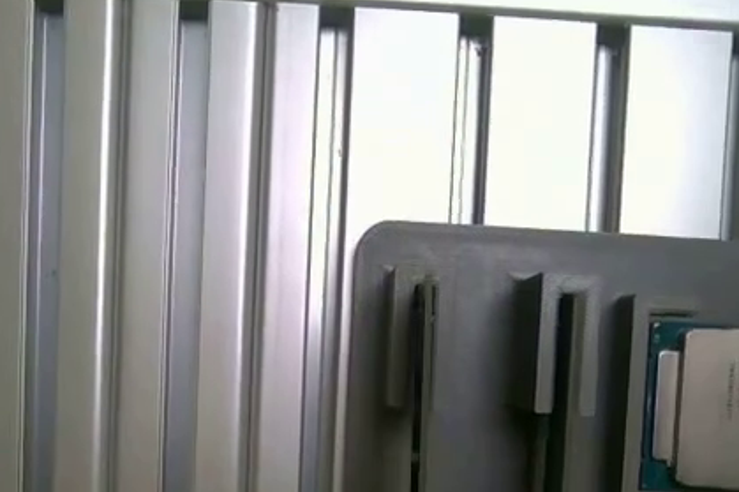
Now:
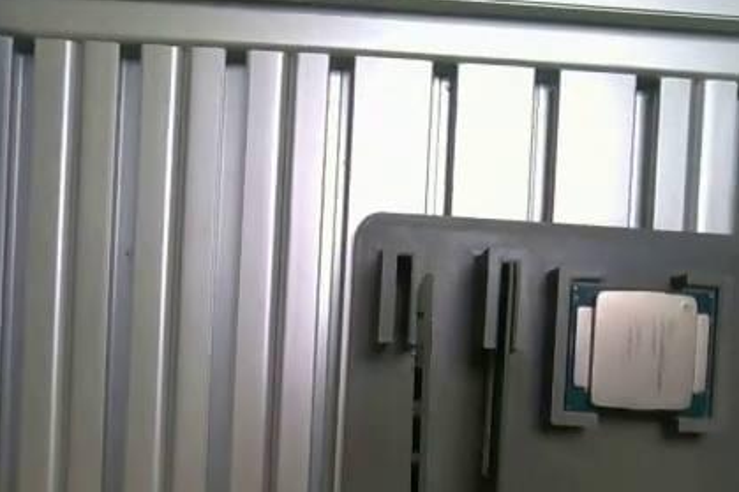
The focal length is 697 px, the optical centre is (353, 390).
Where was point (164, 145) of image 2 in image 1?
[98, 127]
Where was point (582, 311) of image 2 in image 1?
[666, 356]
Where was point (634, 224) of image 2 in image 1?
[726, 232]
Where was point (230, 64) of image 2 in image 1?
[185, 18]
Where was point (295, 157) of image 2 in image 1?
[274, 144]
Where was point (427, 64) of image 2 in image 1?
[452, 18]
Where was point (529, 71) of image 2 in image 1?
[590, 27]
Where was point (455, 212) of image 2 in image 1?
[490, 216]
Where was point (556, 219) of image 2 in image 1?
[625, 226]
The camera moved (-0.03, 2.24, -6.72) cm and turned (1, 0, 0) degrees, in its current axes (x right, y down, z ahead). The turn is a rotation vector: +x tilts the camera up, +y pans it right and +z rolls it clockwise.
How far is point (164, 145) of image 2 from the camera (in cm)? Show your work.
In image 1: (98, 127)
Lens distortion: small
Corrected for the turn = (98, 127) rotated by (-1, 0, 0) degrees = (100, 141)
Disparity in x = 100 - 164 = -64 px
Pixels from centre = 100 - 353 = -253 px
Depth = (focal length * move right - pixels from centre * move ahead) / disparity = (697 * (-0.03) - (-253) * (-6.72)) / (-64) = (-20.91 - 1700.16) / (-64) = -1721.07 / (-64) = 26.9 cm
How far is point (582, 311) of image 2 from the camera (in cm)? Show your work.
In image 1: (666, 356)
Lens distortion: small
Corrected for the turn = (666, 356) rotated by (-1, 0, 0) degrees = (666, 368)
Disparity in x = 666 - 582 = 84 px
Pixels from centre = 666 - 353 = 313 px
Depth = (focal length * move right - pixels from centre * move ahead) / disparity = (697 * (-0.03) - 313 * (-6.72)) / 84 = (-20.91 - (-2103.36)) / 84 = 2082.45 / 84 = 24.8 cm
